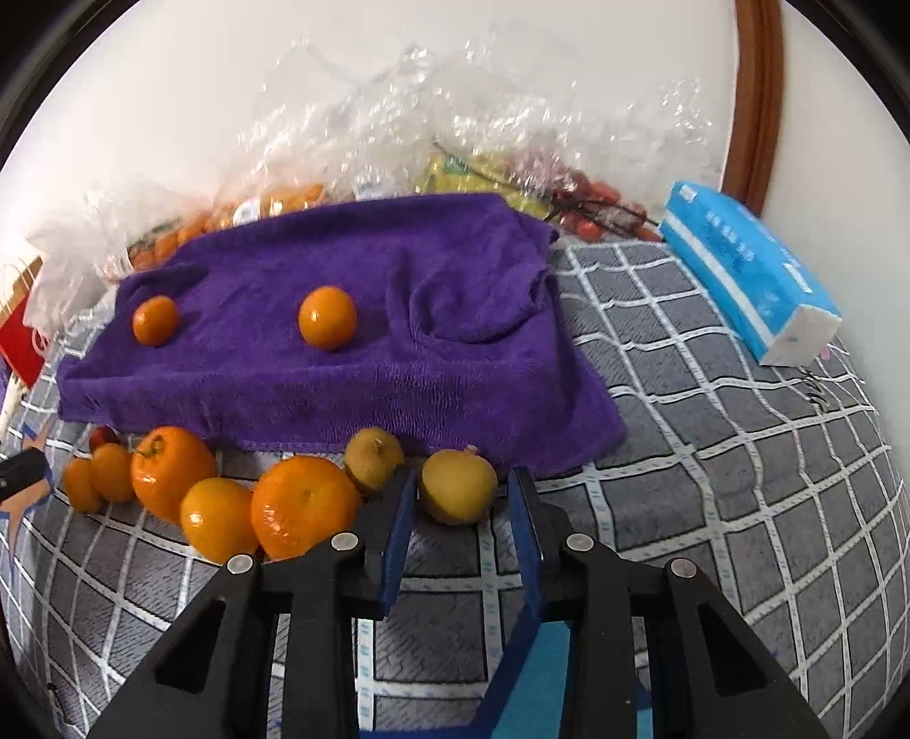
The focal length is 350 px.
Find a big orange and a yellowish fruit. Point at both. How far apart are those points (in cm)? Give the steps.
Big orange: pixel (305, 498), depth ~ 9.9 cm
Yellowish fruit: pixel (456, 481), depth ~ 10.5 cm
Offset across the image ~ 4.8 cm
Depth offset = 10.5 - 9.9 = 0.6 cm
Straight-line distance = sqrt(offset across the image**2 + depth offset**2) = sqrt(4.8**2 + 0.6**2) = 4.8 cm
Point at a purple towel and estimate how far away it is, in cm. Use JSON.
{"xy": [434, 257], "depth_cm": 24.1}
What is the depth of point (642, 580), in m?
0.062
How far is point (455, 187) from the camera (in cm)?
28.3
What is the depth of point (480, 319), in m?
0.168
